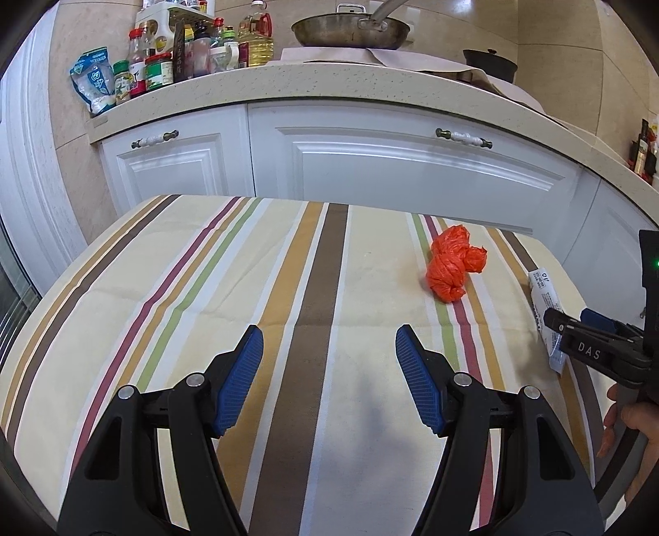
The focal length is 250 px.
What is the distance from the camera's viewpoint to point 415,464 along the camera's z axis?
12.1cm

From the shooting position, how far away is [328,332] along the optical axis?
204mm

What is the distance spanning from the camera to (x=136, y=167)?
0.41 m

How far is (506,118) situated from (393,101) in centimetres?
22.6

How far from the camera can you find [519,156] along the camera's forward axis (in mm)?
388

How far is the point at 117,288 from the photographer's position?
0.22m

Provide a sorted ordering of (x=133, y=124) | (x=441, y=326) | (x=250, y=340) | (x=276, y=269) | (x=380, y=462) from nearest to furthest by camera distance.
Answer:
(x=250, y=340), (x=380, y=462), (x=441, y=326), (x=276, y=269), (x=133, y=124)

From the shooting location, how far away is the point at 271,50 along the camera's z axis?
20.24 inches

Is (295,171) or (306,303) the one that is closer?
(306,303)

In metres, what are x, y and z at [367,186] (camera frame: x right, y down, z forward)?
(0.069, -0.151, 0.465)

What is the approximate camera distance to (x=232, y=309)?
0.22 metres

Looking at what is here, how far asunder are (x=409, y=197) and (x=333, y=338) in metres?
0.37

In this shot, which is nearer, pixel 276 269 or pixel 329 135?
pixel 276 269

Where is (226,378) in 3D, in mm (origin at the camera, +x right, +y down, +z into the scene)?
(-36, 38, 76)

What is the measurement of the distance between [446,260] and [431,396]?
0.572 feet

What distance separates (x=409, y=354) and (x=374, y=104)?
1.325 feet

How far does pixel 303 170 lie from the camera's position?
0.45 m
